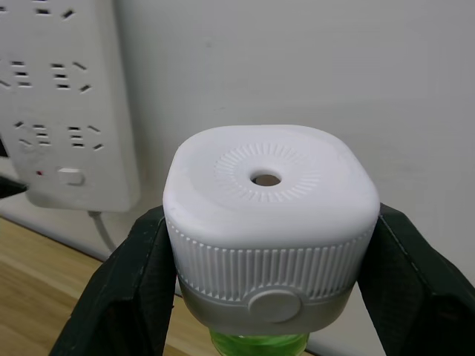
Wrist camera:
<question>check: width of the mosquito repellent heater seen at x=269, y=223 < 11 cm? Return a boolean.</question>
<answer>true</answer>
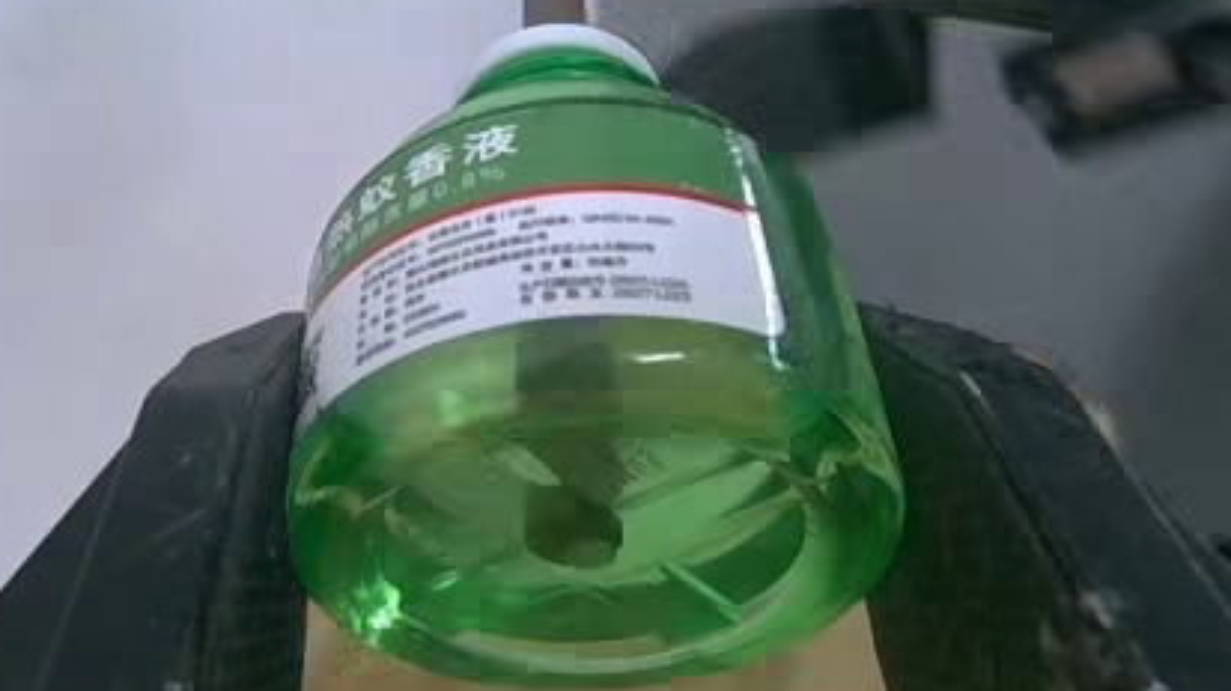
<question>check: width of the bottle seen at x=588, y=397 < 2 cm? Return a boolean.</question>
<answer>false</answer>
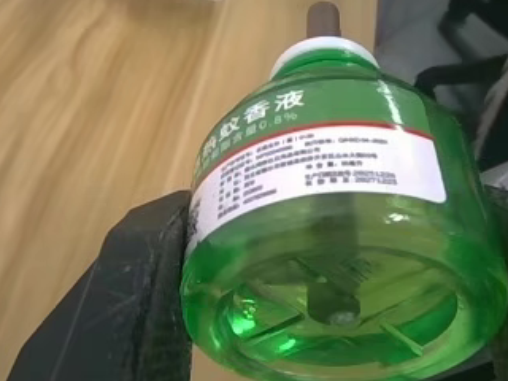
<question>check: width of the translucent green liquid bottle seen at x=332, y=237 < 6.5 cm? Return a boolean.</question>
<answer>true</answer>
